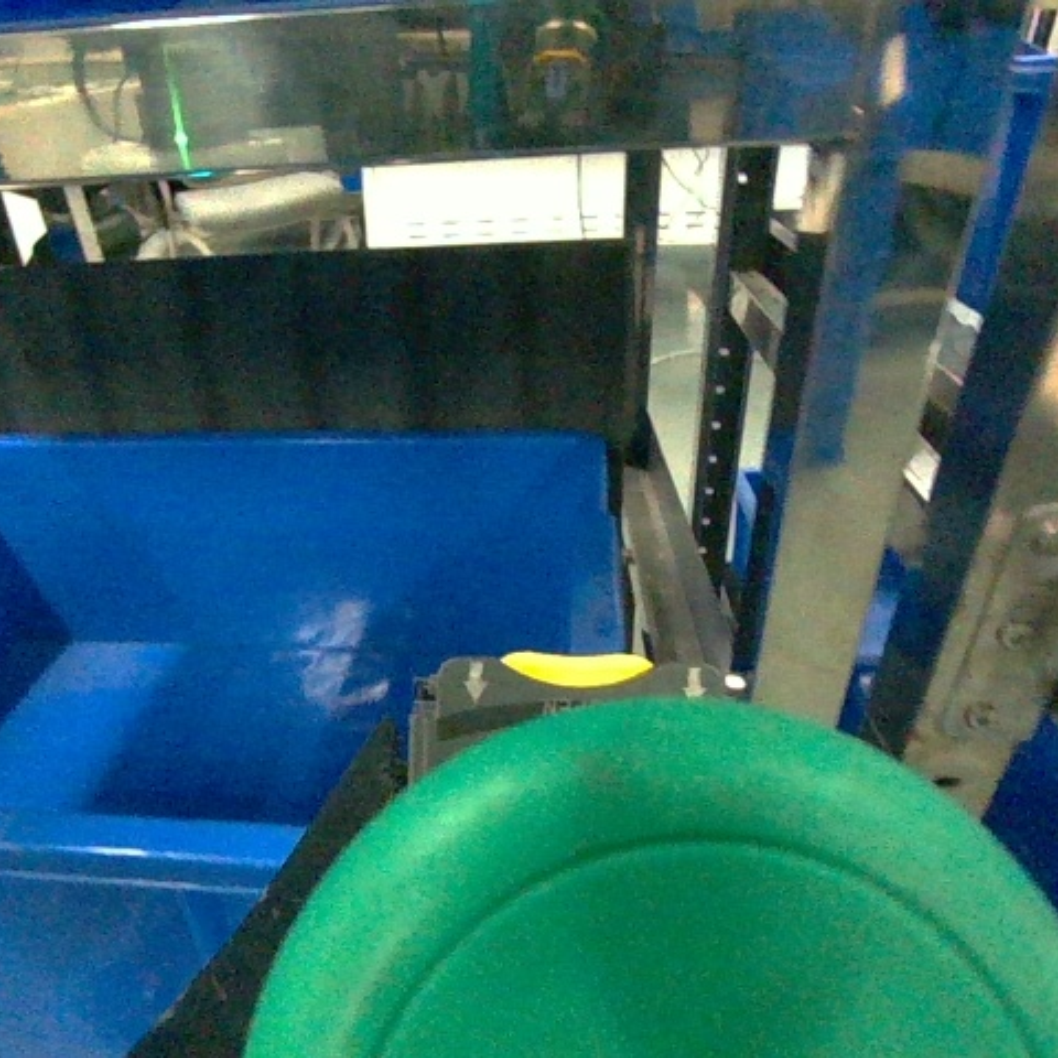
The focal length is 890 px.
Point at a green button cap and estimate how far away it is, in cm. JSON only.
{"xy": [691, 904], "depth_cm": 6.4}
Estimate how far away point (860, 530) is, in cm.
30.3
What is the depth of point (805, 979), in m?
0.06
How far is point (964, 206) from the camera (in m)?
0.24
